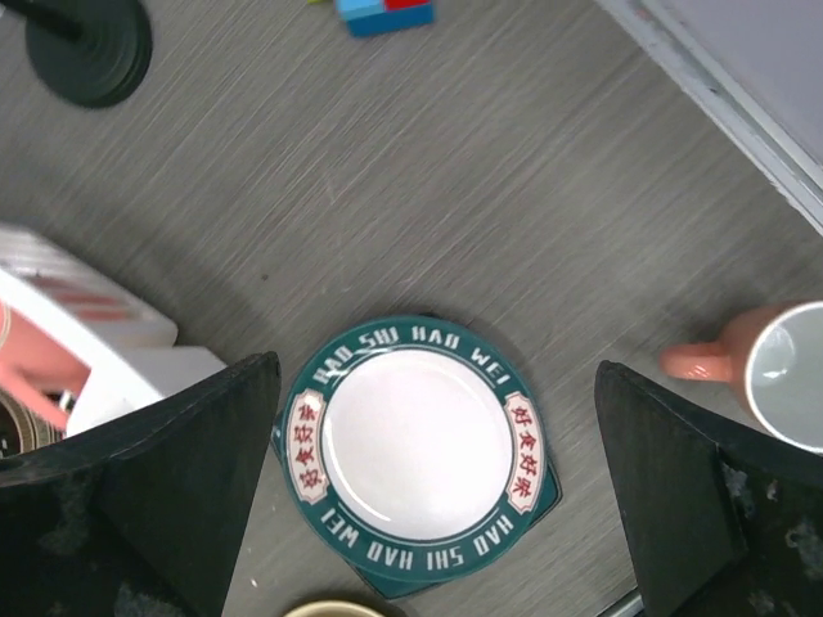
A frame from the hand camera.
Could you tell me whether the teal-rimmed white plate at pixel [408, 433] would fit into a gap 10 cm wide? no
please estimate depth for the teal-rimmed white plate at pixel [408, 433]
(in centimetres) 42.2
